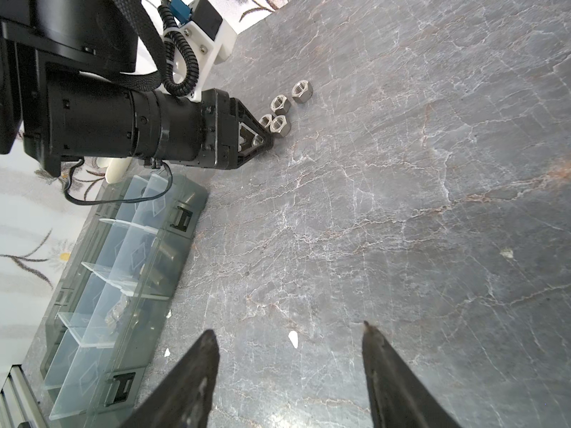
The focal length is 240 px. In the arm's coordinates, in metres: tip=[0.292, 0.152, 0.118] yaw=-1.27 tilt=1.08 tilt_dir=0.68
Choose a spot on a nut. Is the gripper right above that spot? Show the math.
Nut: at (302, 91)
Where the gripper would land: (372, 342)
Gap right in the picture ~ -0.039 m
Gap up in the picture ~ 0.262 m
Picture right, in the arm's axes = (cos(yaw), sin(yaw)) = (cos(-1.27), sin(-1.27)) = (0.296, -0.955)
Picture up, in the arm's axes = (-sin(yaw), cos(yaw)) = (0.955, 0.296)
Move = gap right * picture right + gap up * picture up = -0.039 * (0.296, -0.955) + 0.262 * (0.955, 0.296) = (0.239, 0.115) m
Goal = tip + move = (0.292, 0.152) + (0.239, 0.115) = (0.531, 0.267) m
Distance to move = sqrt(0.239**2 + 0.115**2) = 0.265 m
Lined up (within 0.02 m)? 0.265 >= 0.02, so no
